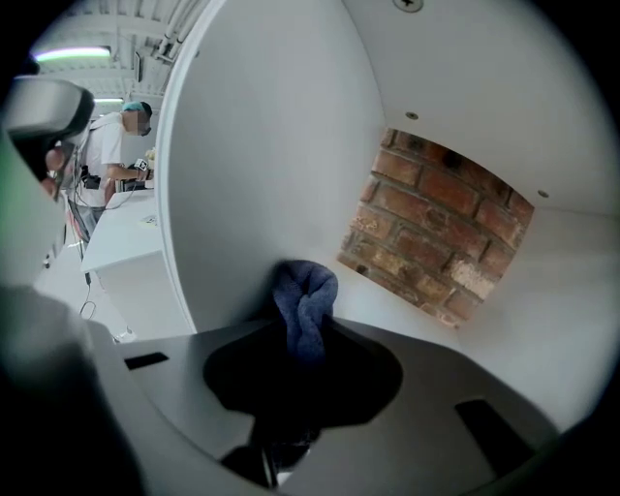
Euclidean distance the cloth @ (306, 308) to the spot at (373, 155) = 19.9 cm
Euclidean the spot at (368, 294)–the spot at (408, 281) = 13.6 cm
further back: the spot at (434, 222) or the cloth @ (306, 308) = the spot at (434, 222)
d_depth(the spot at (385, 199), the spot at (374, 133)) = 12.1 cm
